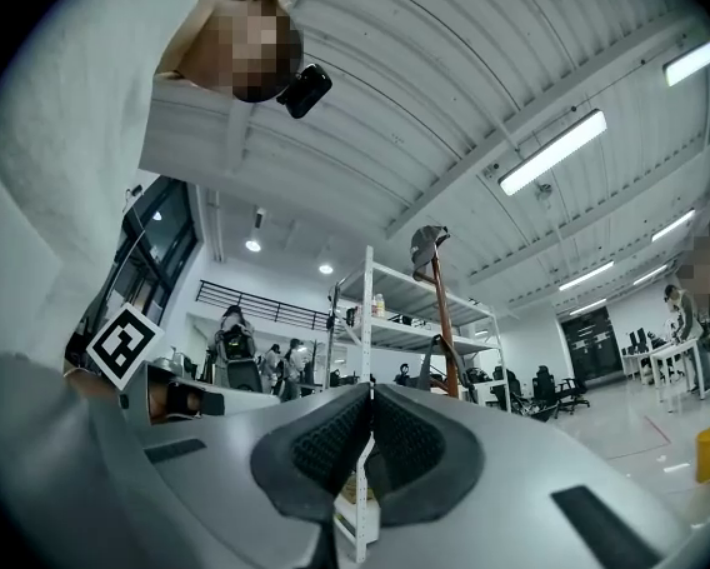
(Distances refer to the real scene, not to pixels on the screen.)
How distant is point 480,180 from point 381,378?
217.03 inches

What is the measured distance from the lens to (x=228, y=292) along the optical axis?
6.05m

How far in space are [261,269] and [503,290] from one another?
7453 millimetres

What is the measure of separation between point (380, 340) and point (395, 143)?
1.81m

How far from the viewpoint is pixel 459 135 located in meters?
1.30

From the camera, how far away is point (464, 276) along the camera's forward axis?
3.31 meters

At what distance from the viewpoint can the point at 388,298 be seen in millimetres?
1810

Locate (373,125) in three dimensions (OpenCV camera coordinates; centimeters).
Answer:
(13.1, -138.7, 136.5)

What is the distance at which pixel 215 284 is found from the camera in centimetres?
591.2

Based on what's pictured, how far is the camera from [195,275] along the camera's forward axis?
5.30 m

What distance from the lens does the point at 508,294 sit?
11.893 ft

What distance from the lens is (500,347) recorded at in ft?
6.22

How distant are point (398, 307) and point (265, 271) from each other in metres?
6.01

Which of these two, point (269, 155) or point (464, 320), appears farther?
point (464, 320)

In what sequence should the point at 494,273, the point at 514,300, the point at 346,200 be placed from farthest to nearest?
1. the point at 514,300
2. the point at 494,273
3. the point at 346,200

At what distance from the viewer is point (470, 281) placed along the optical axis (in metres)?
3.21

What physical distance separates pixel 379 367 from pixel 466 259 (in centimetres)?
426.0

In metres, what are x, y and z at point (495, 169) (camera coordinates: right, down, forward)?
(1.423, -1.212, 1.472)

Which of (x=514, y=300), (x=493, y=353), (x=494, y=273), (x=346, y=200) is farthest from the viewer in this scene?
(x=493, y=353)

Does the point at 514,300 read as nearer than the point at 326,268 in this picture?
Yes

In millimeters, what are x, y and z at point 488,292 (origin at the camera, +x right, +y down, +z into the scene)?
(2921, 152, 3570)

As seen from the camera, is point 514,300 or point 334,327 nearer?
point 334,327

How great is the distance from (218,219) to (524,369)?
980.7 cm
